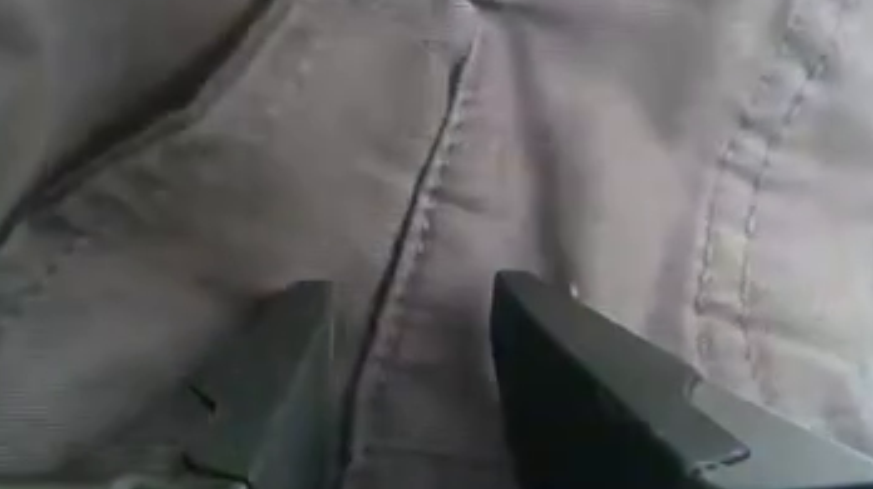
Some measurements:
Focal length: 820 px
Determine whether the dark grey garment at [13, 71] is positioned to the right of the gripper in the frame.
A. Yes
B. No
B
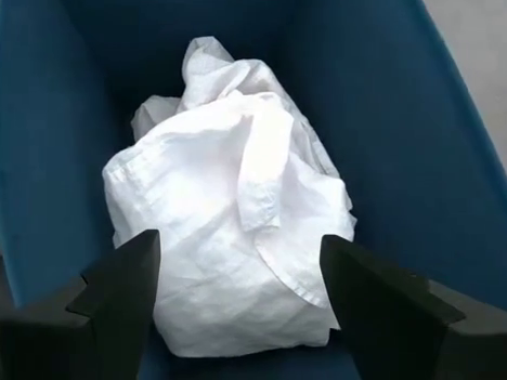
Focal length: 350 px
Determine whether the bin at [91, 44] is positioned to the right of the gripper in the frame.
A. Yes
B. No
B
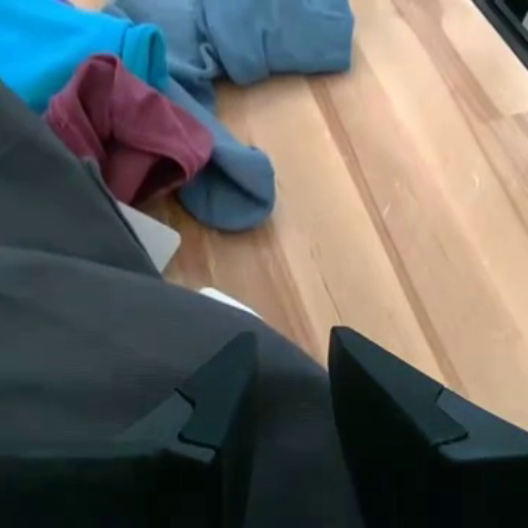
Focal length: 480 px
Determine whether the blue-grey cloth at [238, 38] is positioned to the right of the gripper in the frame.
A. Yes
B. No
B
